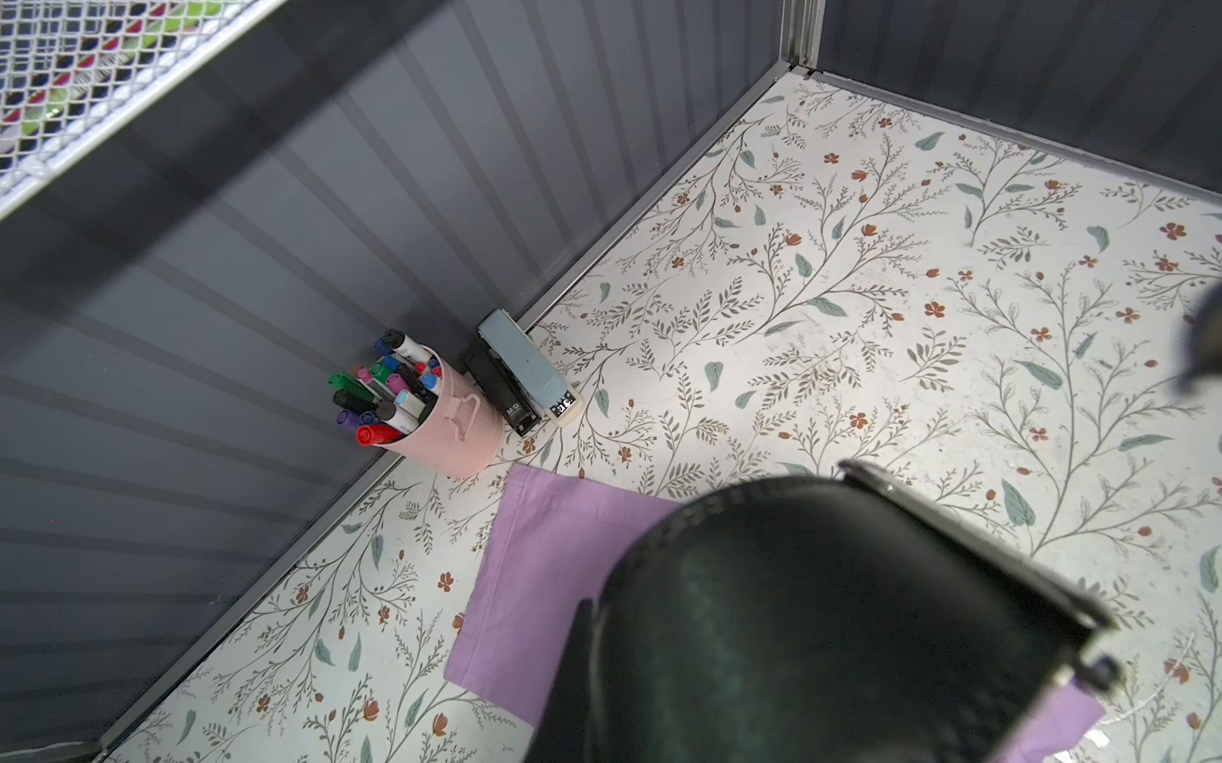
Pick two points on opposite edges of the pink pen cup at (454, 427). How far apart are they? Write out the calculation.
Physical size ≈ 8.3 cm
Edge pixels: (426, 465), (480, 392)
Size in the image = √((480 - 426)² + (465 - 392)²) = 91 px
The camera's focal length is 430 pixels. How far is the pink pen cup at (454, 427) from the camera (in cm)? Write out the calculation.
Distance = focal length × physical size / size in the image = 430 × 8.3 / 91 = 39.2 cm
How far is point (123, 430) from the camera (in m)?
0.337
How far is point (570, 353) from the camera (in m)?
0.490
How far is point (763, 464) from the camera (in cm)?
38.8
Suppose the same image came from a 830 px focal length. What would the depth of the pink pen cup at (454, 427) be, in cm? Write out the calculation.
Distance = focal length × physical size / size in the image = 830 × 8.3 / 91 = 75.7 cm
